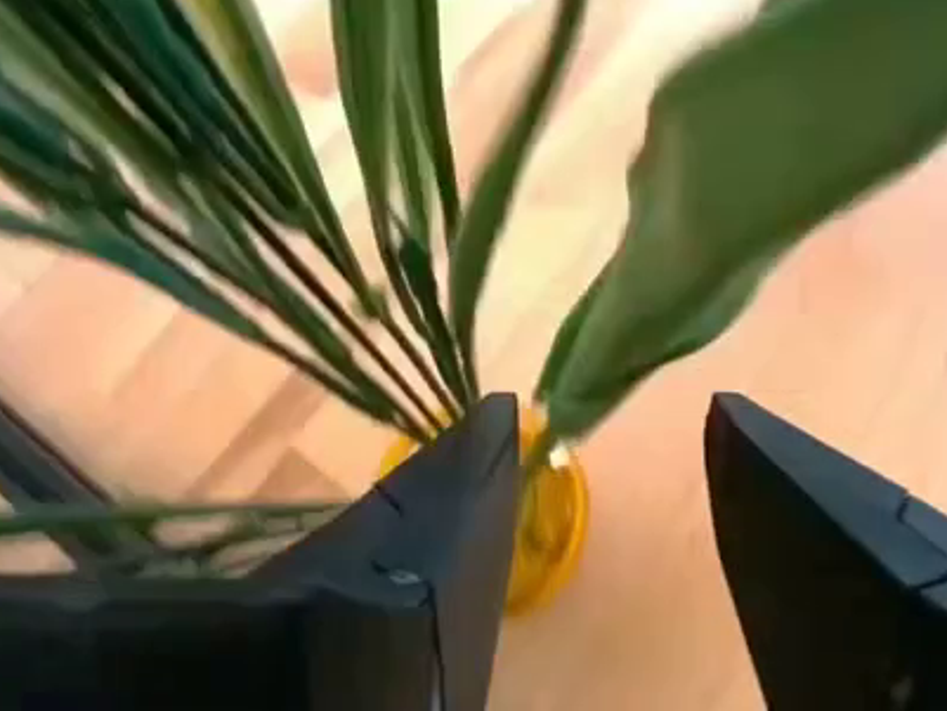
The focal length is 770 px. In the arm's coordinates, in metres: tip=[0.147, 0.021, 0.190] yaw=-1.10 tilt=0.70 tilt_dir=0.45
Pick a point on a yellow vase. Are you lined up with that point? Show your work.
Yellow vase: pixel (556, 553)
Spot straight below the gripper: (537, 519)
Offset right in the image ~ 0.007 m
Offset up in the image ~ -0.013 m
Image right, in the arm's axes = (cos(yaw), sin(yaw)) = (cos(-1.10), sin(-1.10)) = (0.454, -0.891)
Image up, in the arm's axes = (-sin(yaw), cos(yaw)) = (0.891, 0.454)
Move = offset right * image right + offset up * image up = 0.007 * (0.454, -0.891) + (-0.013) * (0.891, 0.454) = (-0.008, -0.012) m
Goal = tip + move = (0.147, 0.021) + (-0.008, -0.012) = (0.139, 0.009) m
Distance to move = sqrt((-0.008)**2 + (-0.012)**2) = 0.014 m
Lined up (within 0.02 m)? 0.014 < 0.02, so yes
